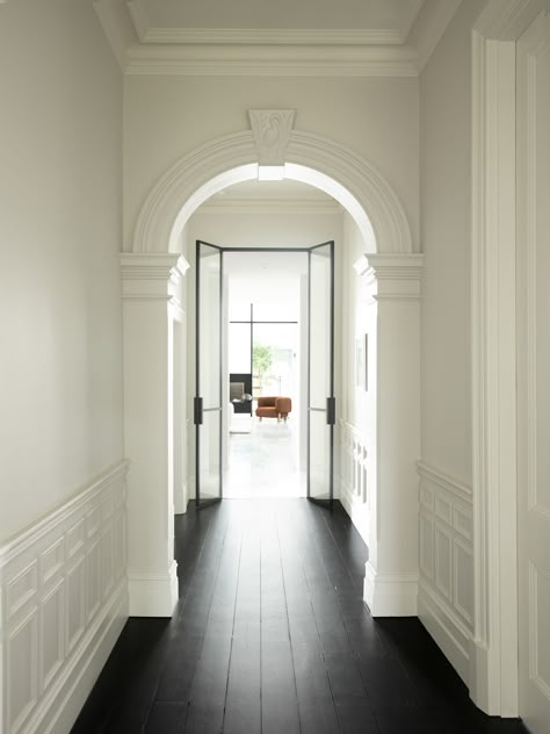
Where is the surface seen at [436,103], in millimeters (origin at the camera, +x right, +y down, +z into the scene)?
(925, -1502, 3361)

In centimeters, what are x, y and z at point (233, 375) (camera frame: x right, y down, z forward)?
(-127, 27, 1819)

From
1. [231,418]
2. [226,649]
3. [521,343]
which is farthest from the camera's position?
[231,418]

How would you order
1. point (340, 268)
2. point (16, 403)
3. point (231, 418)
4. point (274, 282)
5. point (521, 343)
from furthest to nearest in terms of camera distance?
point (231, 418), point (274, 282), point (340, 268), point (521, 343), point (16, 403)

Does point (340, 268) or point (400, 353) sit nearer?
point (400, 353)

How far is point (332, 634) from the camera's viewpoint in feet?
11.0

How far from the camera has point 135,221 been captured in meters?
3.66

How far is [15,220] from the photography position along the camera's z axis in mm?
1977

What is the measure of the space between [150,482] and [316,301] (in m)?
3.85

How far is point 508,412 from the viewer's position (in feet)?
8.54

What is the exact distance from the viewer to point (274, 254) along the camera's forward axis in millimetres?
7980

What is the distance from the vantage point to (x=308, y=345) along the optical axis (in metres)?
7.23

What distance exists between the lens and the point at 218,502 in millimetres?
6840

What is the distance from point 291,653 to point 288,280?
30.3 feet

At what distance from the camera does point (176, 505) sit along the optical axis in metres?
6.21

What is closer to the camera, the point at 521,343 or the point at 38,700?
the point at 38,700

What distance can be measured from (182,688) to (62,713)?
61cm

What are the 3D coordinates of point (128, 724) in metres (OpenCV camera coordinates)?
(-0.62, 1.51, 2.48)

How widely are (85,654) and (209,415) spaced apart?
414cm

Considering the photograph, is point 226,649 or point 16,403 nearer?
point 16,403

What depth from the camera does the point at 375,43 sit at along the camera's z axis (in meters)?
3.56

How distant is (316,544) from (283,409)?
1216 centimetres

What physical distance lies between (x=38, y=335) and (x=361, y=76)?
2.68 metres
